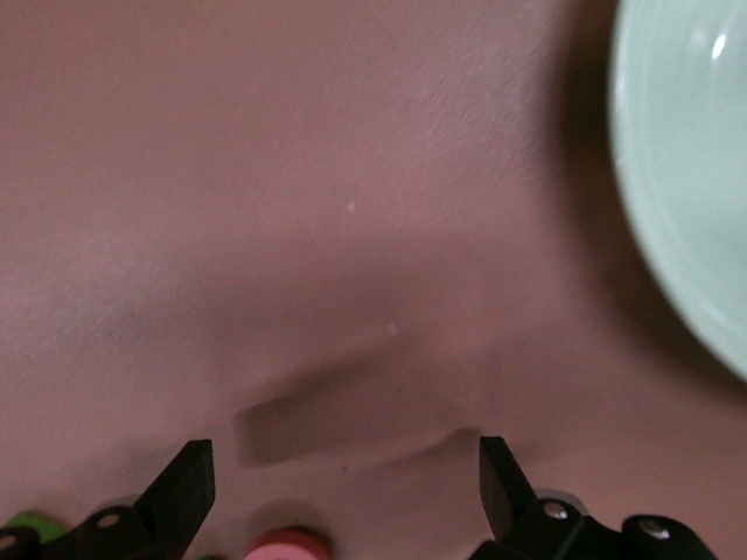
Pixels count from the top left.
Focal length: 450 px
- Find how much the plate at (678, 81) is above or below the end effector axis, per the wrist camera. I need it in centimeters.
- Up 12.1 centimetres.
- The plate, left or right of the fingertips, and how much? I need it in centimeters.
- Right 9.8 centimetres.
